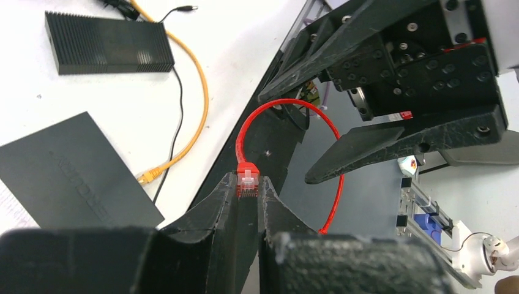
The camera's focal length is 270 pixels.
How wide is the ribbed black box from the gripper's point of view?
approx. 6.8 centimeters
Need to know the nearer one: the red plug at (247, 171) or the ribbed black box.
the red plug
